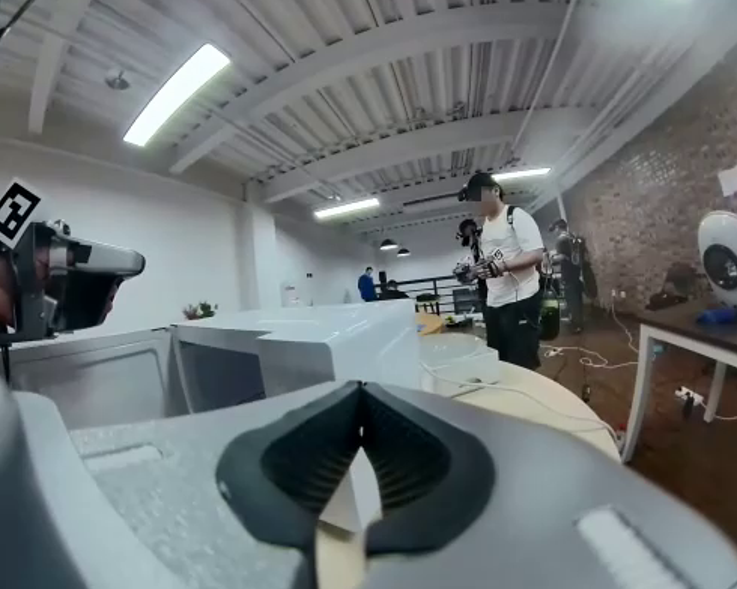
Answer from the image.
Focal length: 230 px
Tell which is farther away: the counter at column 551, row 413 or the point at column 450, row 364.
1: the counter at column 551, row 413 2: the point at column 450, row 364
2
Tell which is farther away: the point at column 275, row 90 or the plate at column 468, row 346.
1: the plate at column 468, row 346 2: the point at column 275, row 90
2
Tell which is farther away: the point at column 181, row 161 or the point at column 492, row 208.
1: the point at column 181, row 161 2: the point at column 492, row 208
1
